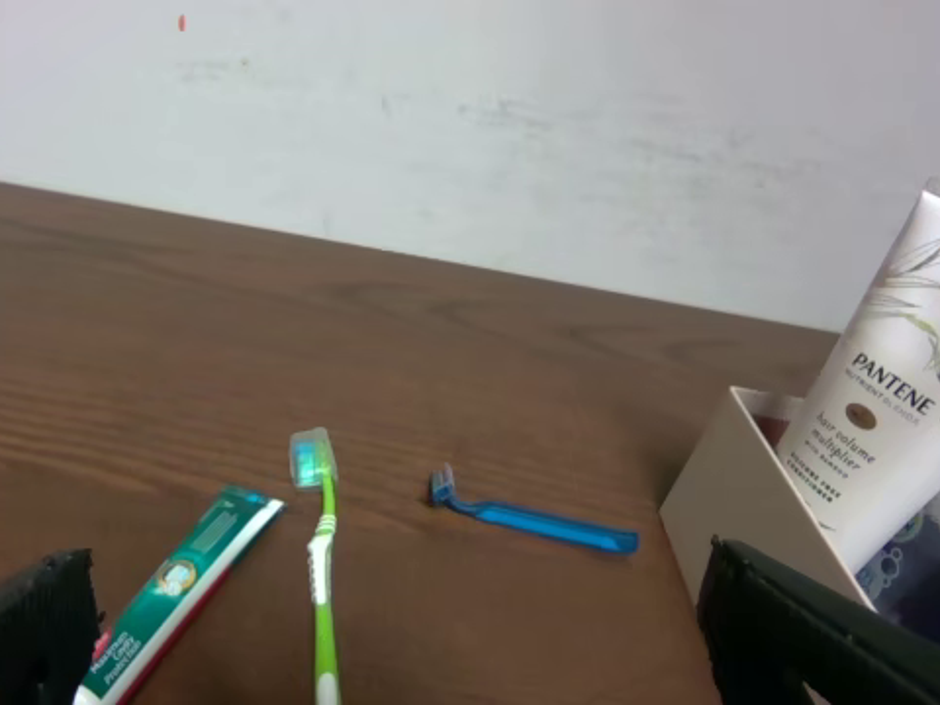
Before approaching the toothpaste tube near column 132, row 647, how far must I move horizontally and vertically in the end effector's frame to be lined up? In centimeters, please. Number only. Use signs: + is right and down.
[-9.1, 12.3]
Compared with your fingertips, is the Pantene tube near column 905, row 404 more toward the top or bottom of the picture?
Top.
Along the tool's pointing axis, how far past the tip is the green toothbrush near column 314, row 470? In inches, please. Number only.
8.0
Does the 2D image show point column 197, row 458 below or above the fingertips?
Above.
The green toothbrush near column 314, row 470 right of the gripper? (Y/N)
N.
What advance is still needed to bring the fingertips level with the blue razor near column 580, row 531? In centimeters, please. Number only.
18.8
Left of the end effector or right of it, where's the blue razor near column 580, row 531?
right
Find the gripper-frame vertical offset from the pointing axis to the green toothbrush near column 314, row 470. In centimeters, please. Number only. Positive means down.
13.0
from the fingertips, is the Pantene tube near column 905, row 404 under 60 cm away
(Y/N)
Y.
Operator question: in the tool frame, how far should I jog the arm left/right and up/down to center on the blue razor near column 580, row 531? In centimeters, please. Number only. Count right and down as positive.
[10.2, 15.8]
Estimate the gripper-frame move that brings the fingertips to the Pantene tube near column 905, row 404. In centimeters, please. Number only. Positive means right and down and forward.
[18.8, 4.4, 12.6]
